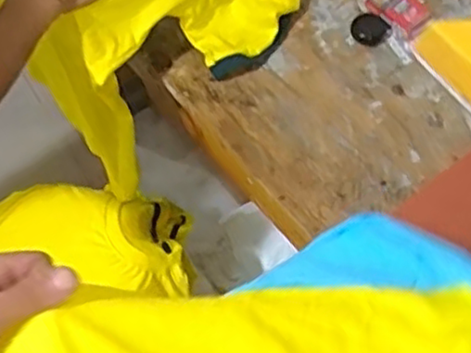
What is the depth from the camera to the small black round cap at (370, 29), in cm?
90.2
